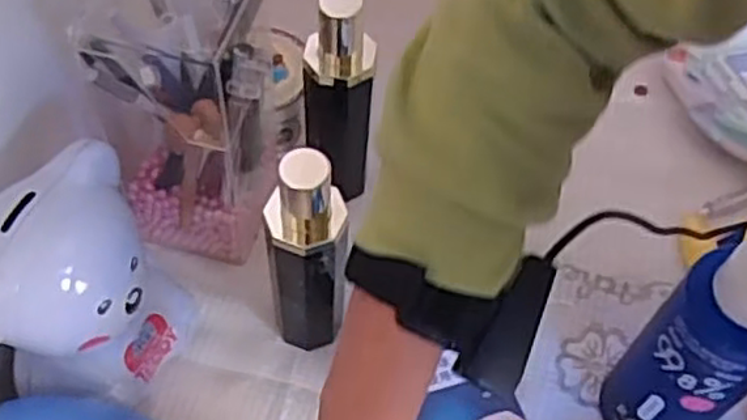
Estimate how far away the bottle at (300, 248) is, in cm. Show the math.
Edge pixels: (296, 148), (320, 348)
Real span ≈ 12.6 cm
Span in the image = √((320 - 296)² + (348 - 148)²) = 201 px
Focal length ≈ 860 px
Depth = focal length × real span / span in the image = 860 × 12.6 / 201 = 53.9 cm
